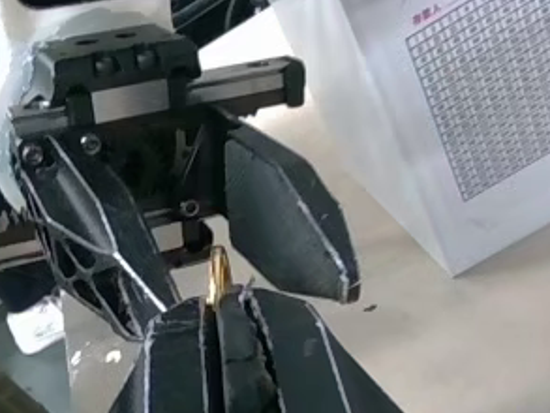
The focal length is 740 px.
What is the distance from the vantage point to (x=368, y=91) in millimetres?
289

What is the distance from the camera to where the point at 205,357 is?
0.253ft

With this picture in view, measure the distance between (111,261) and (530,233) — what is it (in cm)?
24.8

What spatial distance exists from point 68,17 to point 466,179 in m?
0.180

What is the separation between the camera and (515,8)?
0.281 meters

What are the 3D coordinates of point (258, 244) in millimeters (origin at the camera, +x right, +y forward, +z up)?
(-4, 175, -9)

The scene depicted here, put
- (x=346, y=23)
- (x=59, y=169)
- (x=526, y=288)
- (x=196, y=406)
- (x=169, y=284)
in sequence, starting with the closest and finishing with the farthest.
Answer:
(x=196, y=406) < (x=169, y=284) < (x=59, y=169) < (x=346, y=23) < (x=526, y=288)

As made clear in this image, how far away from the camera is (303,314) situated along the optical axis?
85 mm

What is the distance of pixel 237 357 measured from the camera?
0.077 metres

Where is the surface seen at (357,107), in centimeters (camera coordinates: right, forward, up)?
(3.3, 32.3, 4.0)

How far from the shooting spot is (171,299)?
0.443 ft

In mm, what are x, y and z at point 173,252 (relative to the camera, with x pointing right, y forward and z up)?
(-27, 194, -12)

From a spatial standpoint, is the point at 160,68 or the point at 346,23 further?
the point at 346,23

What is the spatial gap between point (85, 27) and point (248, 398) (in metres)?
0.135

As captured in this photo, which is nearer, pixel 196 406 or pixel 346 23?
pixel 196 406

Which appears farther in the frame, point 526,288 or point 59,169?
point 526,288

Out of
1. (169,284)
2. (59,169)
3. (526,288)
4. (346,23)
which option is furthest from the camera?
(526,288)

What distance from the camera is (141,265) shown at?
0.462ft

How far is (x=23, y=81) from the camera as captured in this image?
0.605ft

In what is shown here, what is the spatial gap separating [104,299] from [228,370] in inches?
3.87

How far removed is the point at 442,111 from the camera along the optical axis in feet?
0.954
